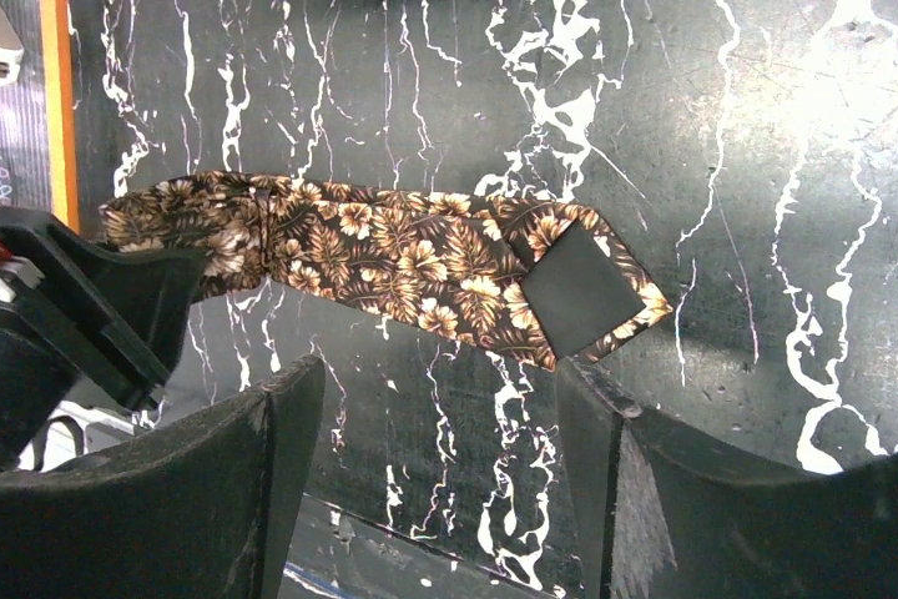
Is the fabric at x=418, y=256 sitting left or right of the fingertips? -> Left.
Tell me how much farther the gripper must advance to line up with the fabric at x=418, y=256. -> 11.2 cm.
